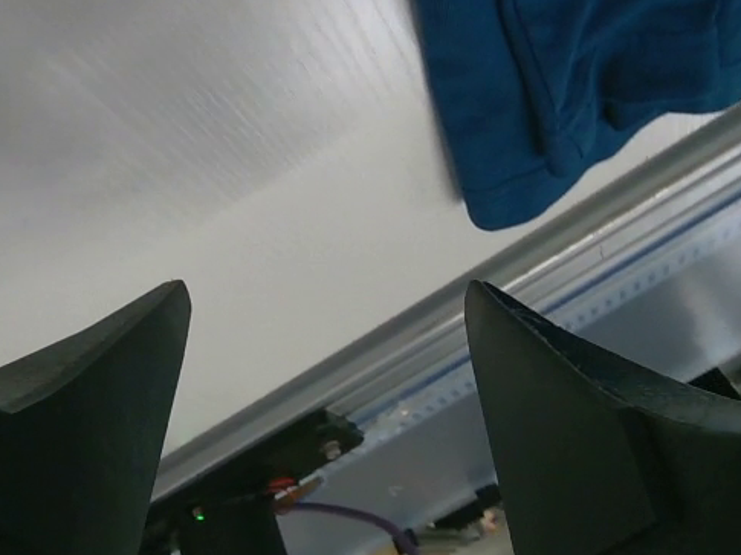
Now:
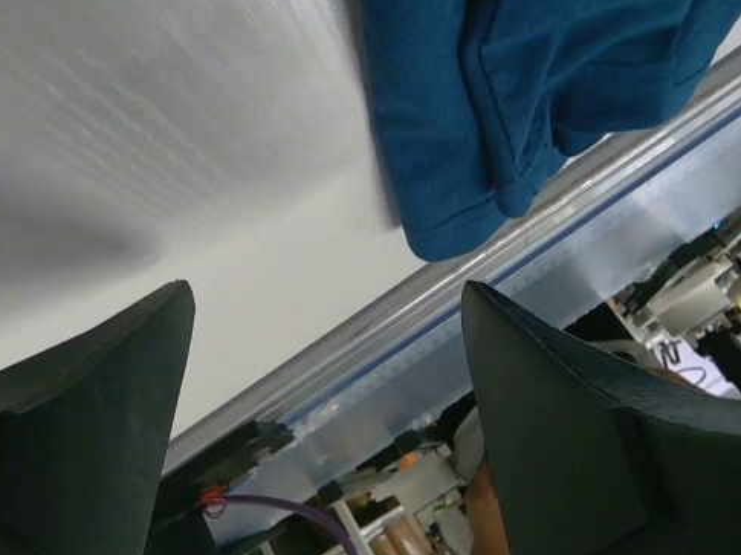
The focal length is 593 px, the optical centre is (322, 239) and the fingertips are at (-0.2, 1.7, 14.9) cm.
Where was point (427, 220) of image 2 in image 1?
[482, 180]
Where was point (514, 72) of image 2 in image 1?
[549, 25]
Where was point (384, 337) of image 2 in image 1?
[453, 340]
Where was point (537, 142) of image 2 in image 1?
[579, 100]
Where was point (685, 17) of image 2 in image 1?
out of view
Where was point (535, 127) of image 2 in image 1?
[577, 85]
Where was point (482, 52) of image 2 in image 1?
[517, 3]
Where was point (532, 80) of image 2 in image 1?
[567, 33]
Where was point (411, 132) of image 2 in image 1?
[460, 79]
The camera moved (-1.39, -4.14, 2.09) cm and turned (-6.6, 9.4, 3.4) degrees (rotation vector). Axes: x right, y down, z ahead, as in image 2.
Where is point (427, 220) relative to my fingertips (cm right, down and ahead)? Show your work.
In image 1: (482, 180)
Lens distortion: small
With the camera's turn undone = (482, 180) rotated by (6.6, -9.4, -3.4) degrees = (377, 106)
Disparity in y = 106 - 220 = -114 px
Pixels from centre = 106 - 239 = -133 px
Depth = (focal length * move down - pixels from centre * move ahead) / disparity = (593 * (-4.14) - (-133) * 2.09) / (-114) = (-2455.02 - (-277.97)) / (-114) = -2177.05 / (-114) = 19.1 cm
Right of the camera = (x - centre x) * depth / focal length = (427 - 322) * 19.1 / 593 = 3.4 cm
Down from the camera = (y - centre y) * depth / focal length = (220 - 239) * 19.1 / 593 = -0.6 cm
Offset = (right, down, depth) - fingertips = (3.4, -0.6, 19.1) - (-0.2, 1.7, 14.9) = (3.6, -2.3, 4.2) cm
Between the fingers? no
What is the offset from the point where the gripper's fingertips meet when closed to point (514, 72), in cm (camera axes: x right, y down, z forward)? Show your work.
In image 1: (549, 25)
Lens distortion: small
With the camera's turn undone = (549, 25) rotated by (6.6, -9.4, -3.4) degrees = (437, -54)
Disparity in y = -54 - 72 = -126 px
Pixels from centre = -54 - 239 = -293 px
Depth = (focal length * move down - pixels from centre * move ahead) / disparity = (593 * (-4.14) - (-293) * 2.09) / (-126) = (-2455.02 - (-612.37)) / (-126) = -1842.65 / (-126) = 14.6 cm
Right of the camera = (x - centre x) * depth / focal length = (514 - 322) * 14.6 / 593 = 4.7 cm
Down from the camera = (y - centre y) * depth / focal length = (72 - 239) * 14.6 / 593 = -4.1 cm
Offset = (right, down, depth) - fingertips = (4.7, -4.1, 14.6) - (-0.2, 1.7, 14.9) = (4.9, -5.8, -0.3) cm
Between the fingers? no
